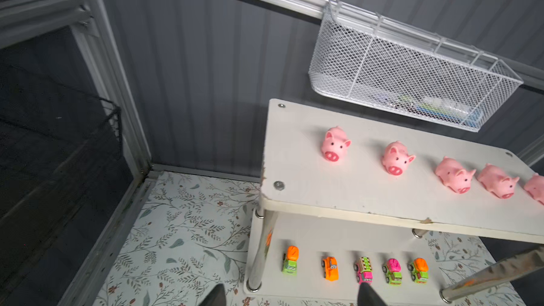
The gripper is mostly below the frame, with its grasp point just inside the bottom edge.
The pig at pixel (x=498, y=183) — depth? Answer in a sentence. Looking through the camera, the pig at pixel (x=498, y=183) is about 289 mm away.
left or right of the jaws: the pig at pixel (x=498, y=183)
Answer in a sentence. The side of the gripper that the pig at pixel (x=498, y=183) is on is the right.
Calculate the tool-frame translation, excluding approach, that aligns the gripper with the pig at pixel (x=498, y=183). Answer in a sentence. The sideways and vertical offset from the gripper's axis to the pig at pixel (x=498, y=183) is 296 mm to the right and 48 mm down.
